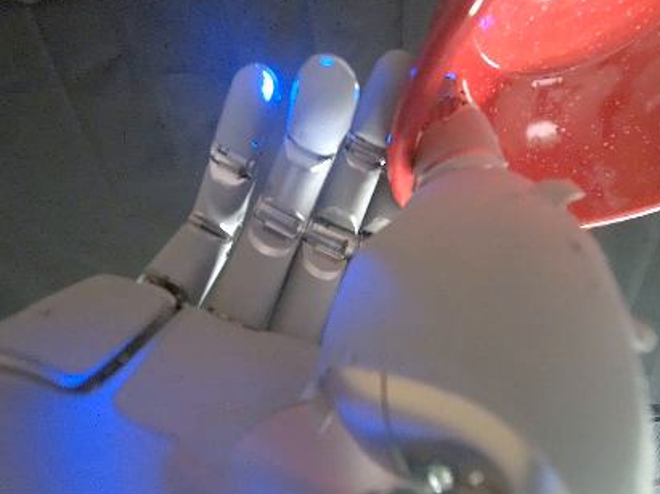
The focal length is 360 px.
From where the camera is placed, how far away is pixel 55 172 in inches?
17.49

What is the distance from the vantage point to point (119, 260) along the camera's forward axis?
511 mm

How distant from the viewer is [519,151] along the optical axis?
15.7 cm

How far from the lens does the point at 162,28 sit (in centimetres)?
38.2

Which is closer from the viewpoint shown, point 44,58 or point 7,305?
point 44,58

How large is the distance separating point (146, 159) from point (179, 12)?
0.16m

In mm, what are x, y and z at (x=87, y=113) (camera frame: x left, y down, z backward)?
(289, -147, -415)

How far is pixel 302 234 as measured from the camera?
114 millimetres

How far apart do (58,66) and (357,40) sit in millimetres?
337

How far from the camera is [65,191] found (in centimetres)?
45.7

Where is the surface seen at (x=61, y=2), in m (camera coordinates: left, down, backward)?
(0.281, -0.236, -0.364)

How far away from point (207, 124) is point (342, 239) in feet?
1.24

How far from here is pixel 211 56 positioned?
39.9cm

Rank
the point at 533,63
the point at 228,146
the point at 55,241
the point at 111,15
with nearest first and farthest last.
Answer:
the point at 228,146 → the point at 533,63 → the point at 111,15 → the point at 55,241

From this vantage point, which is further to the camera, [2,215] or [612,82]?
[2,215]

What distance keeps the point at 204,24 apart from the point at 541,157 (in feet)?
1.22

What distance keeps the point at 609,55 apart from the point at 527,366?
0.15m

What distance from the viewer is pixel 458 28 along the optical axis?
76 mm

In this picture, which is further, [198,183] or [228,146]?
[198,183]

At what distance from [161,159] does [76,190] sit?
12.5cm

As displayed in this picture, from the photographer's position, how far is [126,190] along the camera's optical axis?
18.17 inches

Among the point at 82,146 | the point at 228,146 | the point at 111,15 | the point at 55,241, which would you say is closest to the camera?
the point at 228,146

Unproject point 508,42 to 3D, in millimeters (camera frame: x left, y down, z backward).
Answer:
(-65, -69, -135)
